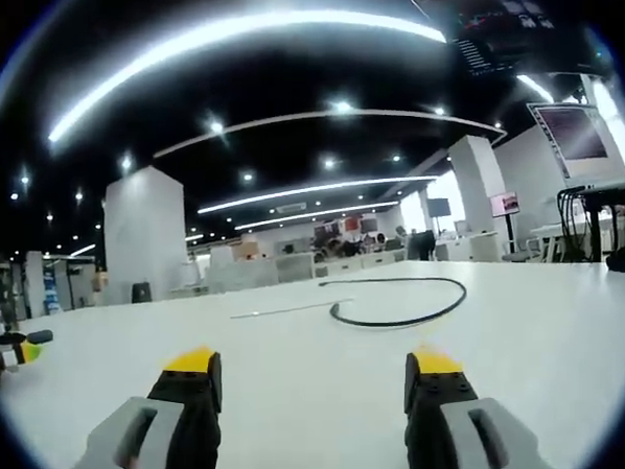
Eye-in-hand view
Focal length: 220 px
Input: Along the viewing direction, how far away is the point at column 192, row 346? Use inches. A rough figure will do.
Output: Maybe 12 in.
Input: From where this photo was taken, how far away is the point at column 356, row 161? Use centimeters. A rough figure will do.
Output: Roughly 454 cm.
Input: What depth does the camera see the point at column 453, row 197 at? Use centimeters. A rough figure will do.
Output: The camera is 513 cm from the point at column 453, row 197.
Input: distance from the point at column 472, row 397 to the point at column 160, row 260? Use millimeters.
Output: Estimated: 3178 mm.
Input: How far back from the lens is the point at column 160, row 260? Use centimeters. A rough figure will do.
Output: Roughly 243 cm from the viewpoint.
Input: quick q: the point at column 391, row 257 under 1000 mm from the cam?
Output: No.
